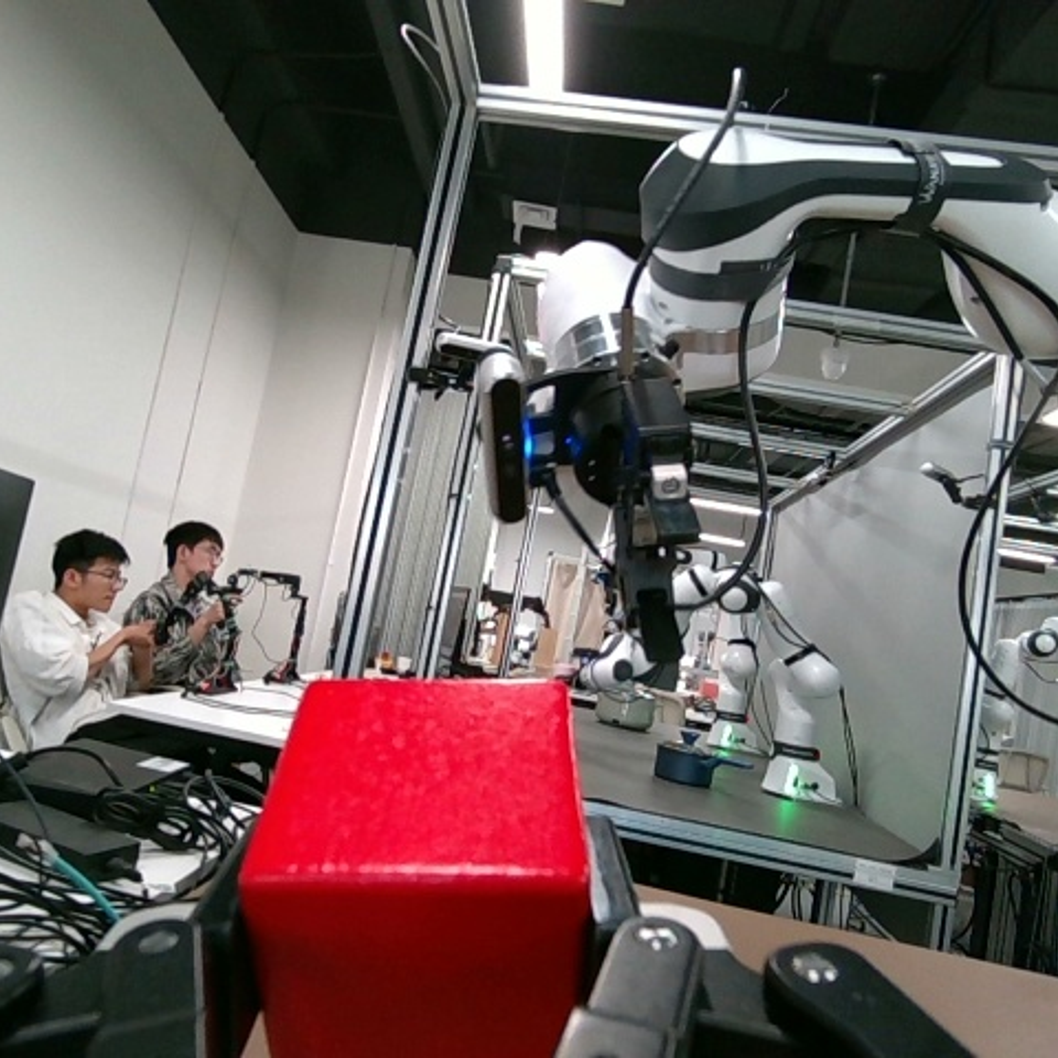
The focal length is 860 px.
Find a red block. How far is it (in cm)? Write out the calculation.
Pixel: (415, 871)
Endpoints: (243, 869), (587, 869)
Span in pixels = 587 - 243 = 344 px
True span ~ 4.7 cm
Depth = focal length * true span / span in pixels = 860 * 4.7 / 344 = 11.8 cm
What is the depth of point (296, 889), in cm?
11.5
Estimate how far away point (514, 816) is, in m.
0.12
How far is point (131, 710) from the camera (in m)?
2.02
